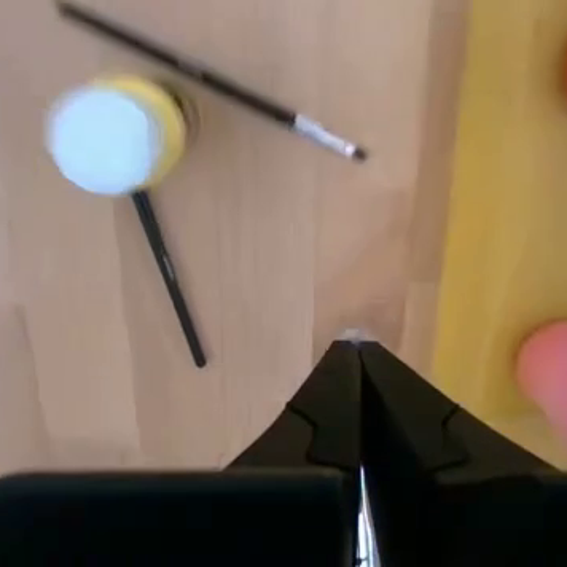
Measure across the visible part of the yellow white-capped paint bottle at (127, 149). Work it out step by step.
True size: about 2.8 cm
Edges: (94, 83), (146, 187)
Apparent size = sqrt((146 - 94)^2 + (187 - 83)^2) = 116 px
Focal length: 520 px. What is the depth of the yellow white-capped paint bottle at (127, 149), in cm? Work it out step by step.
Depth = focal length * true size / apparent size = 520 * 2.8 / 116 = 12.6 cm
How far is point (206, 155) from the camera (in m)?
0.231
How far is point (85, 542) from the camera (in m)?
0.034
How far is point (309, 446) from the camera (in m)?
0.063
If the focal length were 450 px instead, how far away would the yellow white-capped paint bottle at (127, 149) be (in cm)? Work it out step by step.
Depth = focal length * true size / apparent size = 450 * 2.8 / 116 = 10.9 cm
